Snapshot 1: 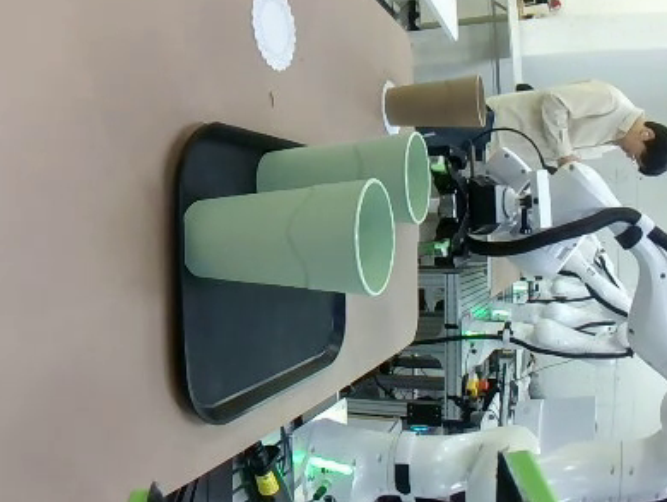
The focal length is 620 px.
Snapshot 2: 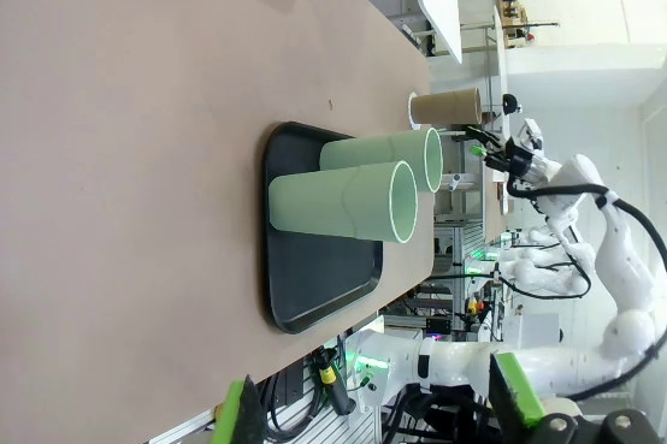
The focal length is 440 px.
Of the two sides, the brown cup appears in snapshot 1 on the right.
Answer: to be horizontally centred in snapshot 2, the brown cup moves left.
